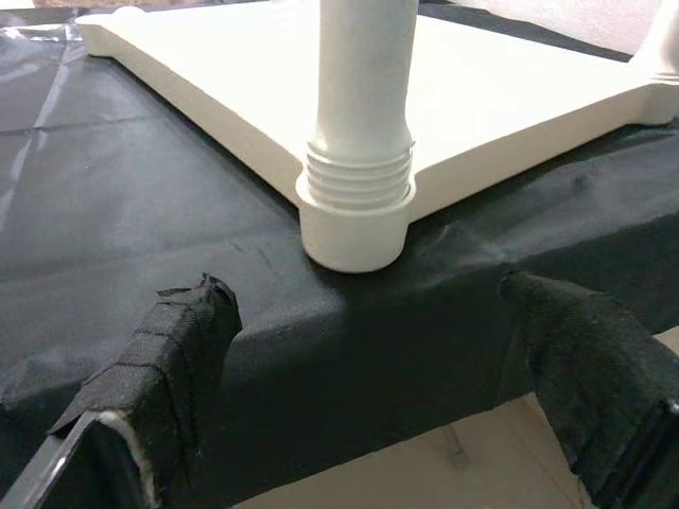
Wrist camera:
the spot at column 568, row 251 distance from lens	0.22 m
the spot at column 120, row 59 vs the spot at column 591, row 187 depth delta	0.22 m
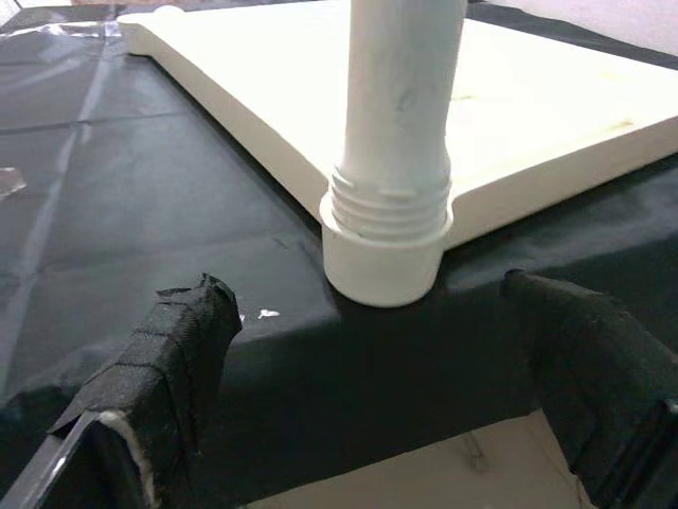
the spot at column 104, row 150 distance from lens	0.31 m
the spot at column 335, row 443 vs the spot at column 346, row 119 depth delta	0.07 m
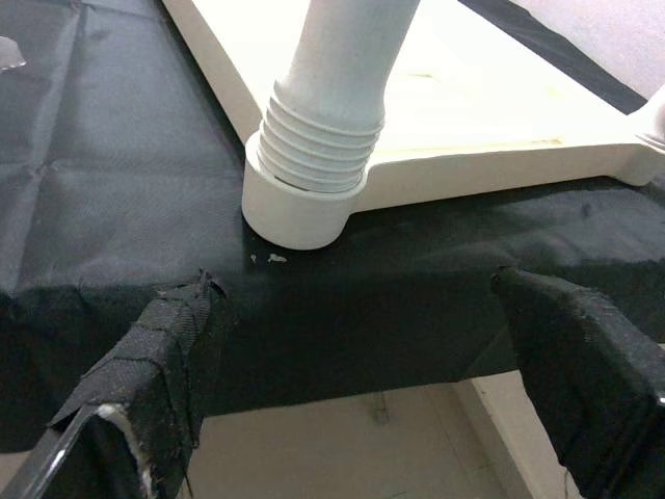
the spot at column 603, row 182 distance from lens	0.29 m
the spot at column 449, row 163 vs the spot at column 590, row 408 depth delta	0.15 m
